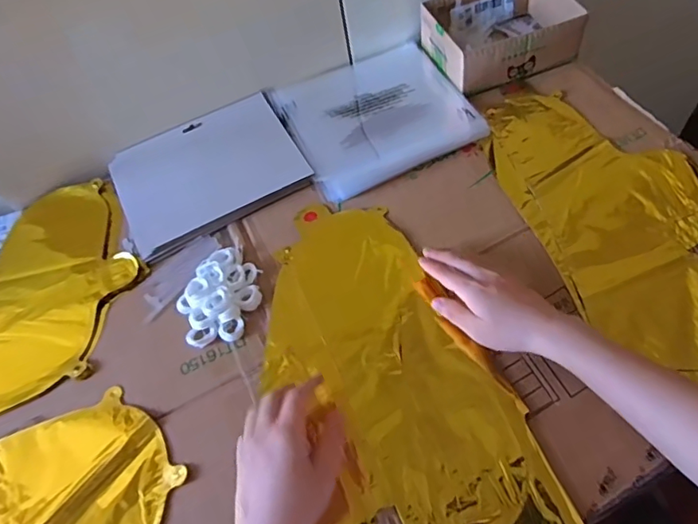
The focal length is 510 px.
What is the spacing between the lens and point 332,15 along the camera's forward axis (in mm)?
675

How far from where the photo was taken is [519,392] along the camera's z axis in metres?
0.463

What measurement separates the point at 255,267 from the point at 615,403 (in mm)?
367

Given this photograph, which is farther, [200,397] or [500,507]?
[200,397]

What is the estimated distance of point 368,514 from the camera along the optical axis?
0.440m

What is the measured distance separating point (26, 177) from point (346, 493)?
19.89 inches

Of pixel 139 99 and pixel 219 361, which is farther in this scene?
pixel 139 99

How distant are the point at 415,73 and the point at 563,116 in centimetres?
20.9

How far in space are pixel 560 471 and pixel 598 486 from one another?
3.2 cm

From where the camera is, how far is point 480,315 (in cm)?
44.6

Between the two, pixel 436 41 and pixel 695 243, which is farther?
pixel 436 41

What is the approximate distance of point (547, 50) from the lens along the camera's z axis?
624mm

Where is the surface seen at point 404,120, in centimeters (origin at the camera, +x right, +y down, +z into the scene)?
(7.4, -18.0, 63.5)

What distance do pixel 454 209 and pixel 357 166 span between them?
0.422 ft

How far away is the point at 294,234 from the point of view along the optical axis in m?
0.576

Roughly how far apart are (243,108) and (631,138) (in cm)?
50.0

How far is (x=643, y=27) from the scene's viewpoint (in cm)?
110.6

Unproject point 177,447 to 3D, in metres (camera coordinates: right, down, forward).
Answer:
(-0.147, 0.162, 0.486)

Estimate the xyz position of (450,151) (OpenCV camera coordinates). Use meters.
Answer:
(0.127, -0.136, 0.610)

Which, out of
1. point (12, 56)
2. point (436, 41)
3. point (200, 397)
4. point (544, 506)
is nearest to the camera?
point (544, 506)

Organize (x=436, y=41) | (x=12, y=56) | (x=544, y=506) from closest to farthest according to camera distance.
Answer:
(x=544, y=506) → (x=12, y=56) → (x=436, y=41)

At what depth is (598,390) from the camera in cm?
41.1

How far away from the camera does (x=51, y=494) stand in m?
0.483
